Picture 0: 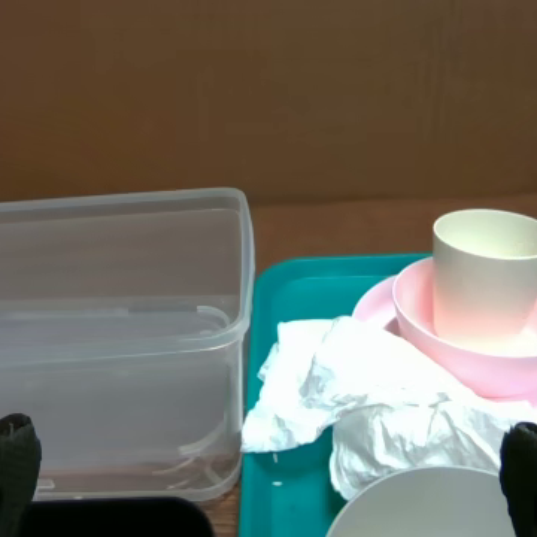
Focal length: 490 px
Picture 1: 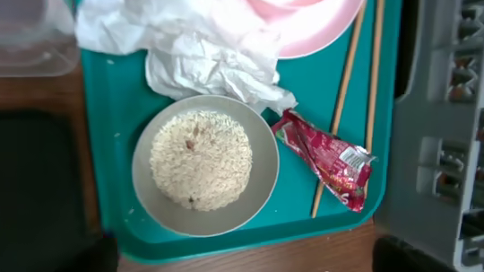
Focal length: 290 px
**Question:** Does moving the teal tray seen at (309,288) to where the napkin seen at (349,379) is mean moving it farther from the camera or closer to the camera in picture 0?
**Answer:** Closer.

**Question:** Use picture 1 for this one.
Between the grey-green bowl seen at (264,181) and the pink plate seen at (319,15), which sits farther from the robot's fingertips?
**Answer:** The pink plate.

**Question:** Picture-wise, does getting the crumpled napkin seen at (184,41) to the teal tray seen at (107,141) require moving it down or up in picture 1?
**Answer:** Down.

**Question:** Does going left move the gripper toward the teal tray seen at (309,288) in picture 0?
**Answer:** Nope.

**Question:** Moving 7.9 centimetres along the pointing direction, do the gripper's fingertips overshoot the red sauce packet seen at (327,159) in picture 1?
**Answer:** Nope.

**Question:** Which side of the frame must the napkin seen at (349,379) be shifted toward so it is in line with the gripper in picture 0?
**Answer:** Left.

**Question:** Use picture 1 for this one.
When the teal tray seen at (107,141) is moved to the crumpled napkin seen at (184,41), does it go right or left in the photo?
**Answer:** Right.

